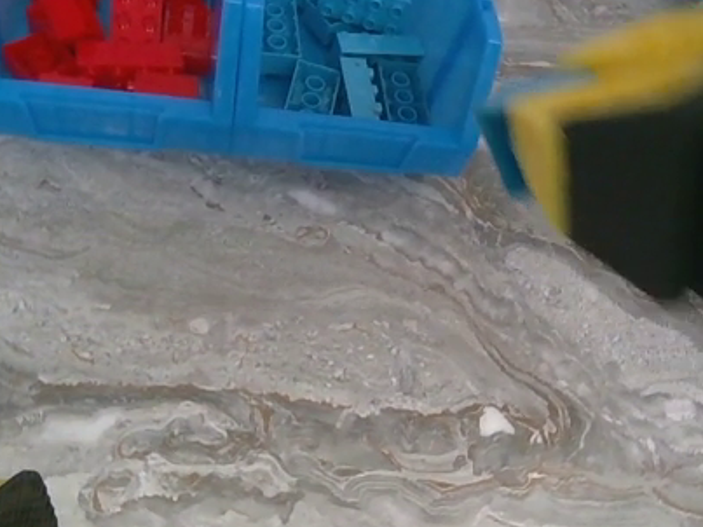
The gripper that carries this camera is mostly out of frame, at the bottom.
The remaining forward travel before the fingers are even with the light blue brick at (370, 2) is 446 mm.
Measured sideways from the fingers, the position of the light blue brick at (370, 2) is 6 mm left.
